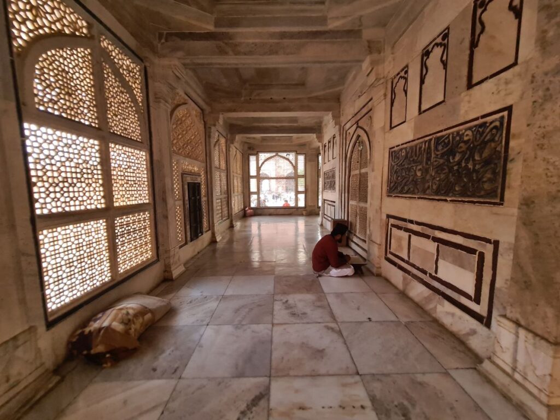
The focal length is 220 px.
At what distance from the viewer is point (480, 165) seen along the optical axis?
1752mm

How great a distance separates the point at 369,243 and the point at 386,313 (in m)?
1.45

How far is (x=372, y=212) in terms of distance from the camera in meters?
3.56

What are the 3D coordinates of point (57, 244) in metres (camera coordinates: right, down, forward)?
(-1.80, 0.28, 1.80)

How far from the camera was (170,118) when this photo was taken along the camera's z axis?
370cm

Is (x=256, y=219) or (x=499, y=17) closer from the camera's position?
(x=499, y=17)

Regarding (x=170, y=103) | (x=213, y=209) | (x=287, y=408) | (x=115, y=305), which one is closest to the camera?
(x=287, y=408)

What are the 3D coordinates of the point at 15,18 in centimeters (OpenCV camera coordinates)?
(-186, -135, 156)

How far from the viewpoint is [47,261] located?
172cm

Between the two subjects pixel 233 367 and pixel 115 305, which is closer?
pixel 233 367

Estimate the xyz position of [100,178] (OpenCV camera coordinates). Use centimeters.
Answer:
(-181, -32, 224)

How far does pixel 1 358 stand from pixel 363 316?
274 cm

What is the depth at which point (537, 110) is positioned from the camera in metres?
1.29

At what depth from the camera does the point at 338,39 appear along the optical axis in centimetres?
312

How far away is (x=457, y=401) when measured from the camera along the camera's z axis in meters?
1.38

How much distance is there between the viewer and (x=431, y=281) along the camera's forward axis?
2.29 m

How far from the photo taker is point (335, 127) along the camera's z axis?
231 inches

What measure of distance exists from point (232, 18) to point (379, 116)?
8.01 feet

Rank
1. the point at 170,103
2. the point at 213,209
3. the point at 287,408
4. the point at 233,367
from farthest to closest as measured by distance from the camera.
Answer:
the point at 213,209 > the point at 170,103 > the point at 233,367 > the point at 287,408

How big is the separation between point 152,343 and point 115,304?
2.06 feet

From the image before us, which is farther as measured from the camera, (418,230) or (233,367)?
(418,230)

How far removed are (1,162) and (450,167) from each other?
11.2 ft

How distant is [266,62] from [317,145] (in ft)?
24.8
